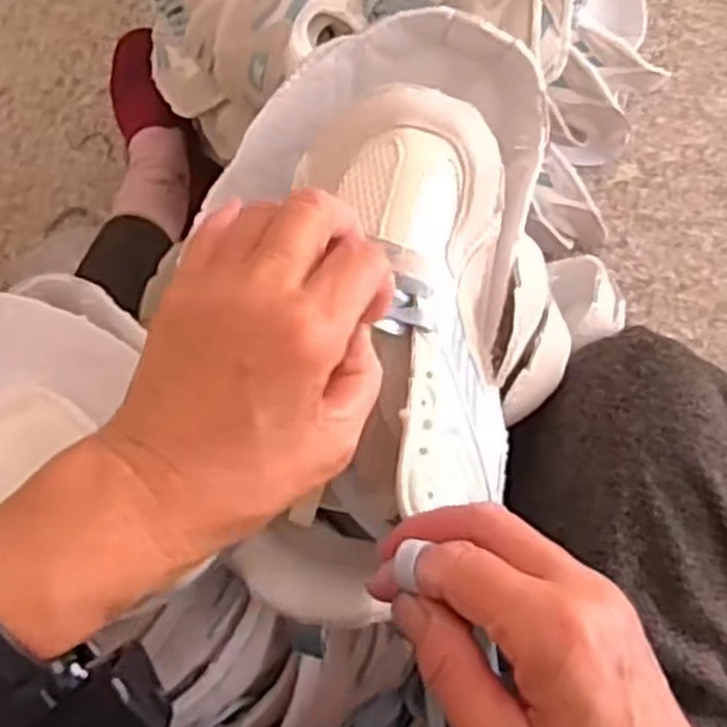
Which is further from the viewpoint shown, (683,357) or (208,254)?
(683,357)

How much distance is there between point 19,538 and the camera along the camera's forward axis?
29.0 centimetres

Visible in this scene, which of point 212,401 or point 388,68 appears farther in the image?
point 388,68

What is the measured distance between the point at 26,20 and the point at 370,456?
2.850 feet

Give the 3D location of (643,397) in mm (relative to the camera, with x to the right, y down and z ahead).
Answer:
(134, 15, 409)

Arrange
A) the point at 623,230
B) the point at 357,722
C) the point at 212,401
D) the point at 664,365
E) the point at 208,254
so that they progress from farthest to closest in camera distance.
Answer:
the point at 623,230
the point at 357,722
the point at 664,365
the point at 208,254
the point at 212,401

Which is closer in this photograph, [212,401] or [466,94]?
[212,401]

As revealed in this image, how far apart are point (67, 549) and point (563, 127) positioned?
63.4cm

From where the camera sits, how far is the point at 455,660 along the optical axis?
0.30m

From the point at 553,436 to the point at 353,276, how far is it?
0.17 meters

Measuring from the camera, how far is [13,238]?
951 mm

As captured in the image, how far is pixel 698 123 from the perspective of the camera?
37.78 inches

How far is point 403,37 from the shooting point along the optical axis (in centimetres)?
40.4

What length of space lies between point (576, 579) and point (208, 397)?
13.5 cm

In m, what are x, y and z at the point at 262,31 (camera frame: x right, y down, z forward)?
(-0.070, -0.235, 0.594)

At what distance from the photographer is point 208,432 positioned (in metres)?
0.29

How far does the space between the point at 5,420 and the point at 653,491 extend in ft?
1.08

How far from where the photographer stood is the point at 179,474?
0.959ft

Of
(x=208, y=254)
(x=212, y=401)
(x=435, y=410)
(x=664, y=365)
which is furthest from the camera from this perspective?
(x=664, y=365)

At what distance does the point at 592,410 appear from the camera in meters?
0.42

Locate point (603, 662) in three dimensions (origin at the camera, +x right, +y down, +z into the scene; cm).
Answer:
(7.4, 9.0, 27.5)

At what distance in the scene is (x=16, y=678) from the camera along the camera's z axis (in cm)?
27.9

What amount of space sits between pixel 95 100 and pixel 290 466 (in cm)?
81.5
